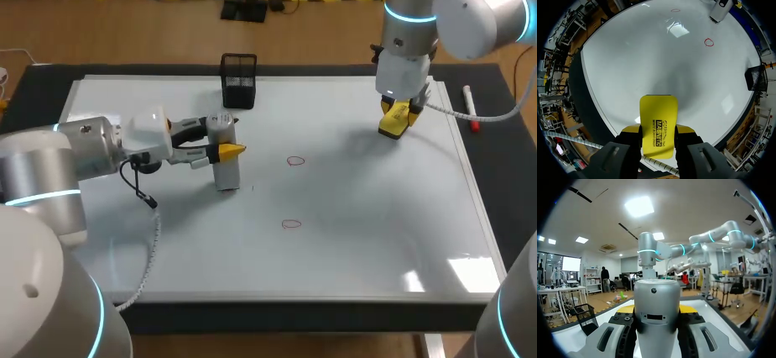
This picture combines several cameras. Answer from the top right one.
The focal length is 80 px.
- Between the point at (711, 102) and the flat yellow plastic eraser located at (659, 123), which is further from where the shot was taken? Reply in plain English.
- Of the flat yellow plastic eraser located at (659, 123) and the point at (711, 102), the one with the larger depth is the point at (711, 102).
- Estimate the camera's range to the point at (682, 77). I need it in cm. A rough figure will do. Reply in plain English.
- The camera sees the point at (682, 77) at a depth of 16 cm.
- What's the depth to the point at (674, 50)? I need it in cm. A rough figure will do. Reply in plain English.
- The point at (674, 50) is at a depth of 16 cm.
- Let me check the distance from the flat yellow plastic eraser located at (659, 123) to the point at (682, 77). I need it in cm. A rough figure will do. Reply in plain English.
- Taking depth into account, the flat yellow plastic eraser located at (659, 123) and the point at (682, 77) are 11 cm apart.
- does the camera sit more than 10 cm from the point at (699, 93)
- Yes.
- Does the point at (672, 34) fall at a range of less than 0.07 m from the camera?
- No.
